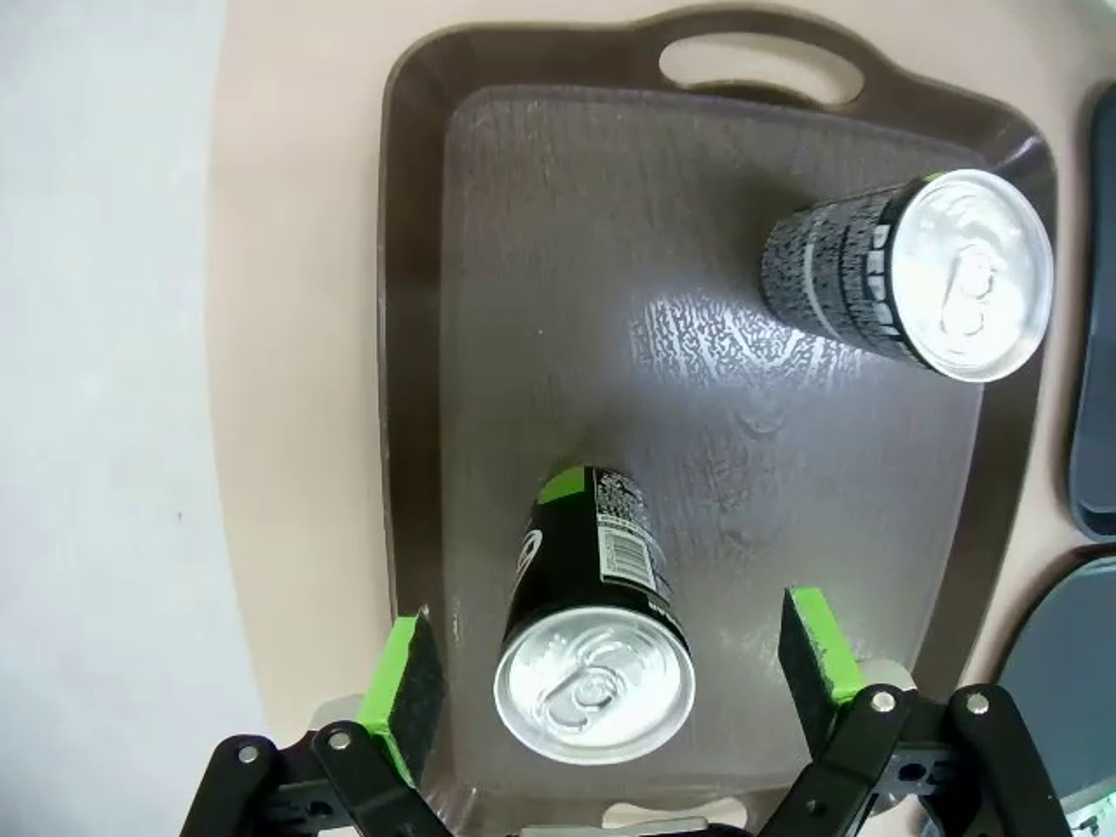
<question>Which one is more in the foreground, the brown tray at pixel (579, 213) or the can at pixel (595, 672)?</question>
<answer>It looks like the can is nearer.</answer>
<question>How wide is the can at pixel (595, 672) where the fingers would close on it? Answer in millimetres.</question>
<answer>43 millimetres</answer>
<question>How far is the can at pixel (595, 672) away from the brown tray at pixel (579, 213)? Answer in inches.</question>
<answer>That's roughly 6.6 inches.</answer>
